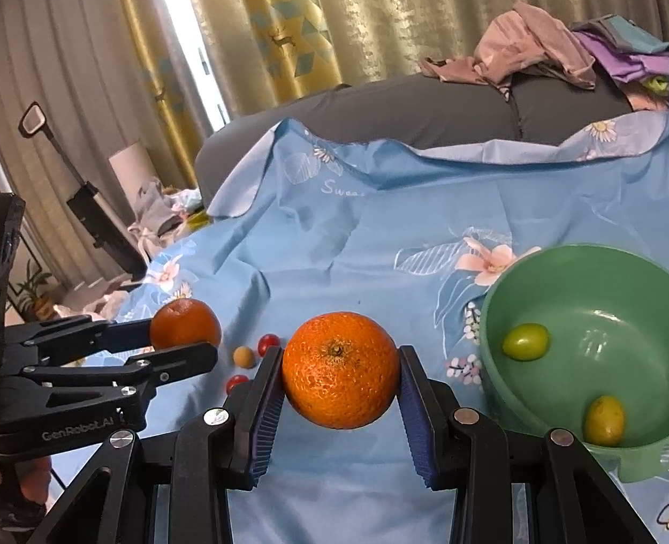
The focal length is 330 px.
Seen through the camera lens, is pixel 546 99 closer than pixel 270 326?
No

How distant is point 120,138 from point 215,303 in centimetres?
120.9

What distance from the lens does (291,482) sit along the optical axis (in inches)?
8.05

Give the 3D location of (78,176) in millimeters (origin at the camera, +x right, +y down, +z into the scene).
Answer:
(-1130, -414, 1085)

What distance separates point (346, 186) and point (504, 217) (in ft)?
1.11

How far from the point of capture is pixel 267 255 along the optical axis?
21.23 inches

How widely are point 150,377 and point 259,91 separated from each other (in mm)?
1151

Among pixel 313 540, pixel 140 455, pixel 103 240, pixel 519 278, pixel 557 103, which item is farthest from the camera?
pixel 103 240

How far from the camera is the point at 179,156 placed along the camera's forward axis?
120.0 centimetres

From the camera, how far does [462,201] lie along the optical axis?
50.7 cm

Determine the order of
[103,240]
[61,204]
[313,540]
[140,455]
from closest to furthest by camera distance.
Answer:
[140,455] < [313,540] < [103,240] < [61,204]

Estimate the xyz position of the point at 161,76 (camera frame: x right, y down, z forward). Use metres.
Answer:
(-0.666, -0.743, 0.971)

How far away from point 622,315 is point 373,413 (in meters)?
0.29

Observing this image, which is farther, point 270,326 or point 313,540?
point 270,326

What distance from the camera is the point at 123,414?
101 mm

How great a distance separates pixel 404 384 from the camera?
0.10 metres

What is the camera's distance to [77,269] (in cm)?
175.6

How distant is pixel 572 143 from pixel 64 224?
2375 mm

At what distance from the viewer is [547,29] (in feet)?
1.30

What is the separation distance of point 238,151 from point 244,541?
73.8 centimetres

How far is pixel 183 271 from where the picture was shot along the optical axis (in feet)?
1.77

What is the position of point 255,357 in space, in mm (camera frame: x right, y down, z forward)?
(-90, 97, 358)

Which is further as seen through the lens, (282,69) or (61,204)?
(61,204)
